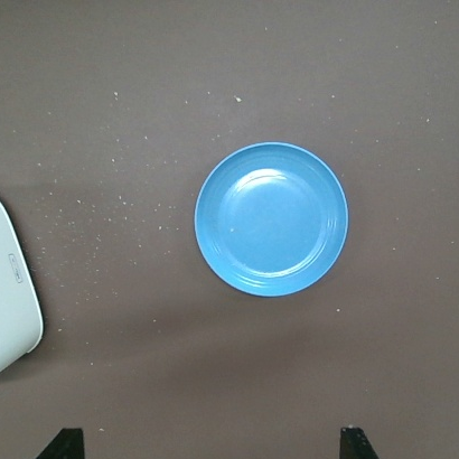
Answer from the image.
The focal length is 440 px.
Q: How far should the end effector advance along its axis to be level with the blue plate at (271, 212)? Give it in millimeters. Tell me briefly.
A: Still 419 millimeters.
Q: What would it take, sideways and vertically, for the arm to point at the blue plate? Give it in millimeters. Tell me briefly.
A: Correction is 50 millimeters right and 107 millimeters up.
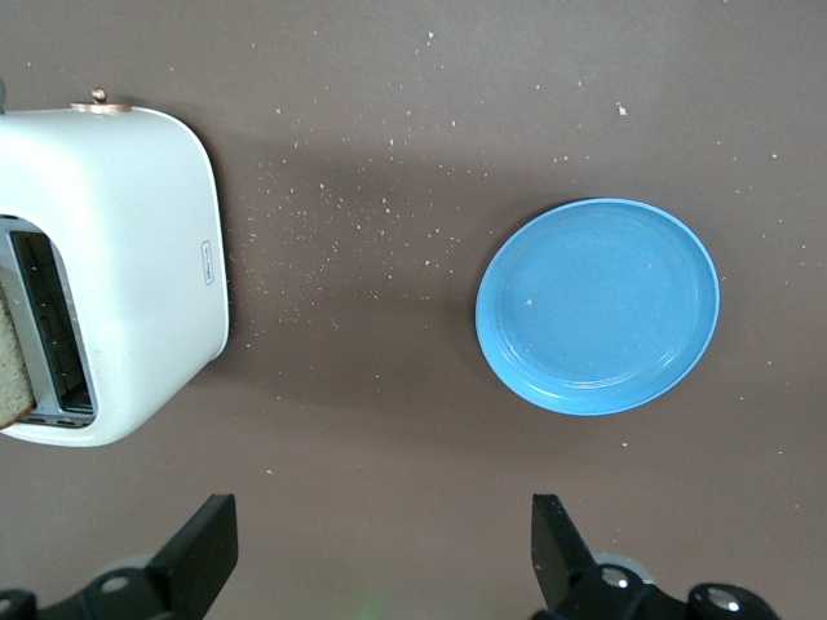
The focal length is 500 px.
Q: How far should the end effector advance along its axis to be level with the bread slice? Give it in millimeters. Tell me briefly.
A: Still 168 millimeters.
Q: What would it take, sideways and vertically, for the arm to point at the toaster? Give it in millimeters. Tell me briefly.
A: Correction is 179 millimeters left and 72 millimeters up.
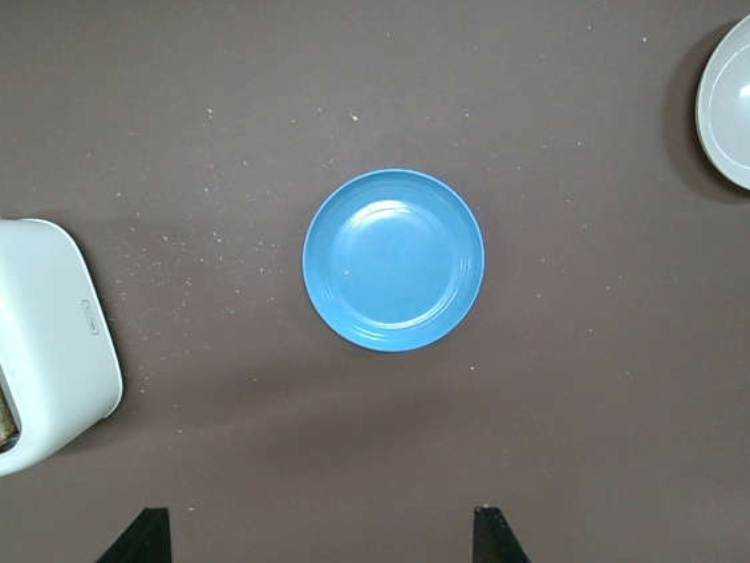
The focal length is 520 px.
Q: How far should the end effector advance along its axis to be level with the blue plate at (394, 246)? Give it in millimeters. Tell me briefly.
A: Still 420 millimeters.
Q: What would it take, sideways and vertically, for the arm to point at the blue plate? Give it in millimeters. Tell me briefly.
A: Correction is 52 millimeters right and 112 millimeters up.
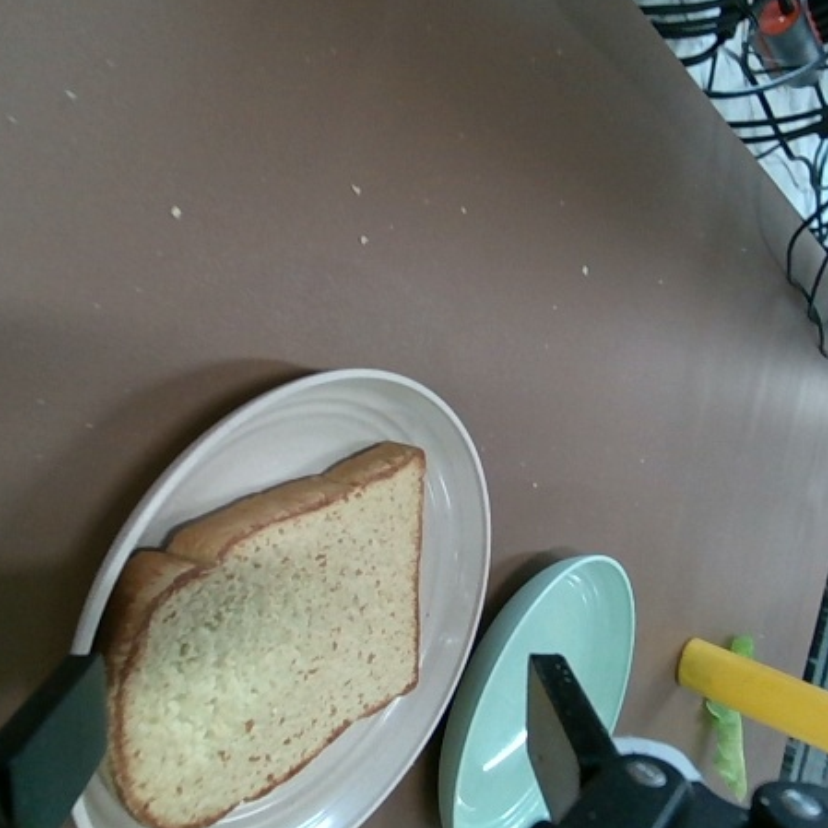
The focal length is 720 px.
Q: How far should the end effector advance along its axis to be level with the plate at (323, 417)? Give it in millimeters. Tell me briefly.
A: Still 106 millimeters.
